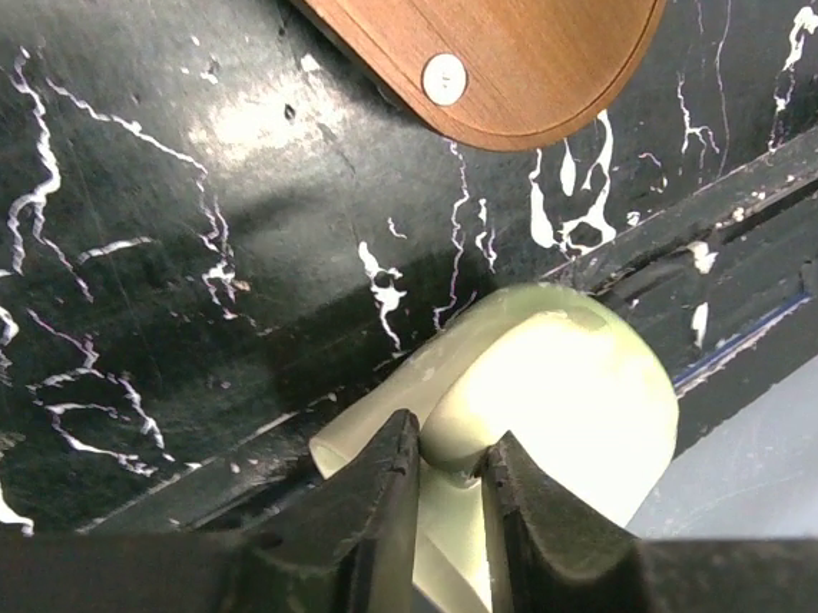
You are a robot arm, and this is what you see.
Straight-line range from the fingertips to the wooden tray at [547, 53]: 0.100 m.
